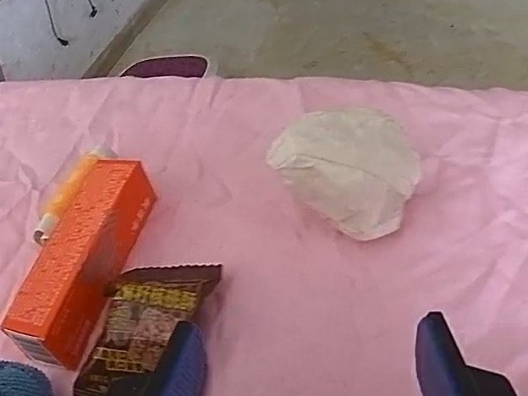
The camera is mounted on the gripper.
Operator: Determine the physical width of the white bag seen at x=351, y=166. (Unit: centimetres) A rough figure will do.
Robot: Best guess: 5 cm.
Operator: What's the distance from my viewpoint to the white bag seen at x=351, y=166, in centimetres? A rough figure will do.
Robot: It's 18 cm away.
